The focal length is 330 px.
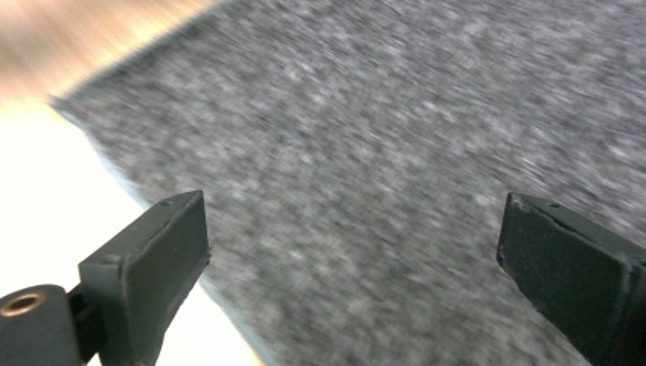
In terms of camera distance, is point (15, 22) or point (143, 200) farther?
point (15, 22)

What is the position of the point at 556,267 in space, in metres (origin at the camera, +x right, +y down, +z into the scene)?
(0.053, 0.019, 0.074)

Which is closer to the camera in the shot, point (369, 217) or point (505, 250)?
point (505, 250)

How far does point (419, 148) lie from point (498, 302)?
0.073 meters

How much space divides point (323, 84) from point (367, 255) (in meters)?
0.092

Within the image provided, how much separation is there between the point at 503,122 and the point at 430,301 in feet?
0.310

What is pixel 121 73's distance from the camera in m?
0.184

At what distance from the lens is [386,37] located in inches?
7.36

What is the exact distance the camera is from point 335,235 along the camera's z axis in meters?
0.142

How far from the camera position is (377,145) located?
158 mm

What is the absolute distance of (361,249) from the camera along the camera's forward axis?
13.9 cm

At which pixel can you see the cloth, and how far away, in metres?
(366, 145), 0.159 metres

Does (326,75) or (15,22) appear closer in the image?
(326,75)

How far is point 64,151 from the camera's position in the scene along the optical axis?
0.540 ft

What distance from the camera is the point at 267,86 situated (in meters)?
0.176

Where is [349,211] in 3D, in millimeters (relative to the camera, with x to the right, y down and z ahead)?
(12, 13, 146)

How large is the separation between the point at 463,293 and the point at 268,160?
0.101 meters

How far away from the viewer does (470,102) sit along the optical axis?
0.547 ft
